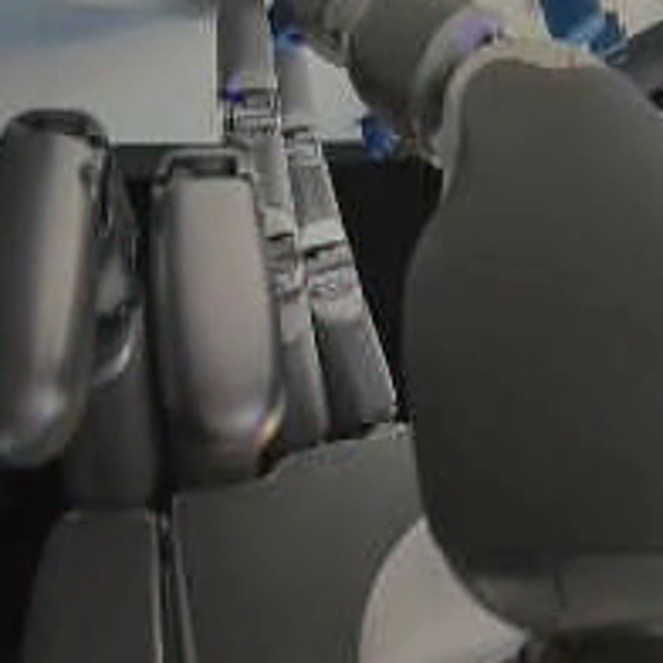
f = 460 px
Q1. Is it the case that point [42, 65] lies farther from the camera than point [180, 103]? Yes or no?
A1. no

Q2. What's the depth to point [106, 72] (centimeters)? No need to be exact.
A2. Looks like 14 cm.

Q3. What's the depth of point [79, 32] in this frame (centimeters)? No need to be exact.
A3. 11 cm, roughly.

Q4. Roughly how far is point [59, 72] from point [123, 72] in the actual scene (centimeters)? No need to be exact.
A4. Straight line: 2 cm.

